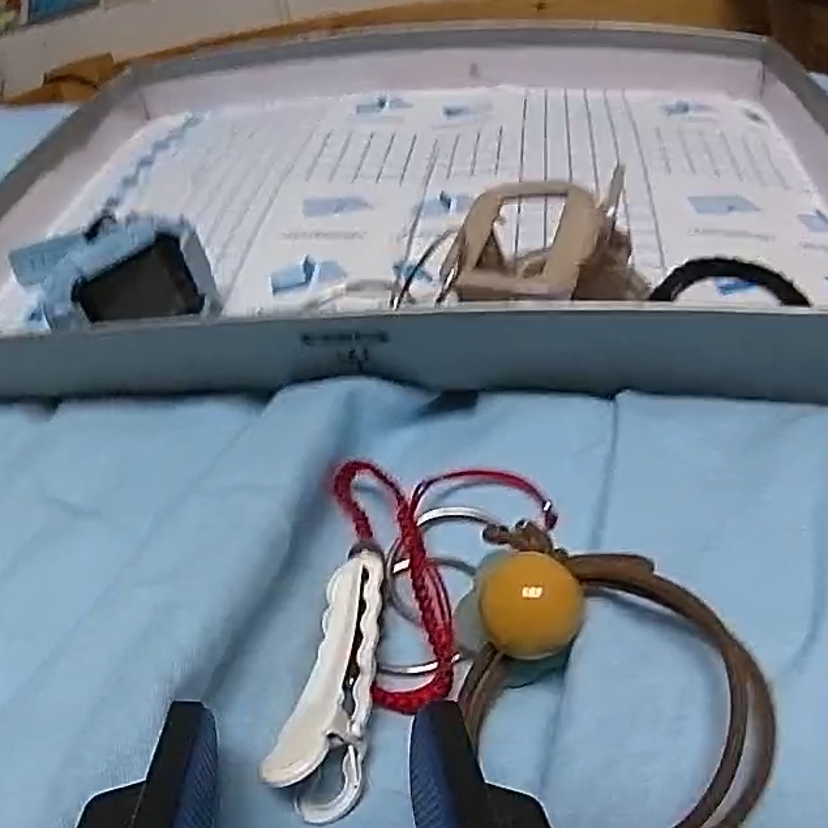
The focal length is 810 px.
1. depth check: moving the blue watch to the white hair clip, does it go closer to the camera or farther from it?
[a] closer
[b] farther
a
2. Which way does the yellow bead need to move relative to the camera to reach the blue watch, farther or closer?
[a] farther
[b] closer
a
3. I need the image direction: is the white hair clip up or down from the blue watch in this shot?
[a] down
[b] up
a
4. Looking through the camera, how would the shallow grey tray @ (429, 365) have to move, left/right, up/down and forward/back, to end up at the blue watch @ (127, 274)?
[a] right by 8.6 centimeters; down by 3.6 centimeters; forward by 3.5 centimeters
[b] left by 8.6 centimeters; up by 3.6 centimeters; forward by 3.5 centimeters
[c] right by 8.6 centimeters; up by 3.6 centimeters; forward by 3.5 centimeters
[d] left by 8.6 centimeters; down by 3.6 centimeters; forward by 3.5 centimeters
b
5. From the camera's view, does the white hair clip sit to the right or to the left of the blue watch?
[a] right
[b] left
a
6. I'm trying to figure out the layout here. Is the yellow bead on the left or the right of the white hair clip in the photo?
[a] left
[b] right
b
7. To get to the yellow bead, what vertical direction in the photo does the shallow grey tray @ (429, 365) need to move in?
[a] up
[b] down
b
